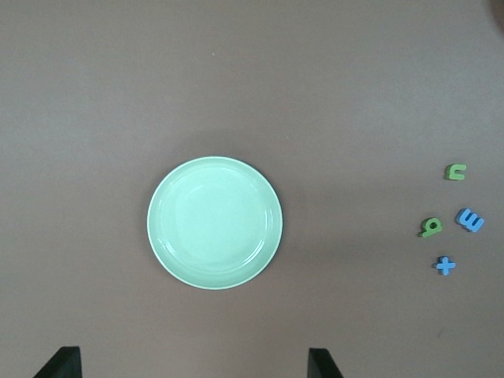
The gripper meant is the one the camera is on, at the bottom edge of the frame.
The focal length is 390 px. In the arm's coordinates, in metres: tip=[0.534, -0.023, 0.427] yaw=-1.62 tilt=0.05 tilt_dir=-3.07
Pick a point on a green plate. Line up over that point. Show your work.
Green plate: at (213, 215)
Where the gripper would land: (210, 226)
Offset right in the image: about 0.005 m
Offset up in the image: about 0.016 m
Image right, in the arm's axes = (cos(yaw), sin(yaw)) = (cos(-1.62), sin(-1.62)) = (-0.049, -0.999)
Image up, in the arm's axes = (-sin(yaw), cos(yaw)) = (0.999, -0.049)
Move = offset right * image right + offset up * image up = 0.005 * (-0.049, -0.999) + 0.016 * (0.999, -0.049) = (0.016, -0.006) m
Target = tip + move = (0.534, -0.023) + (0.016, -0.006) = (0.550, -0.029) m
Distance to move = sqrt(0.016^2 + (-0.006)^2) = 0.017 m
Lined up before moving (within 0.02 m)? 0.017 < 0.02, so yes
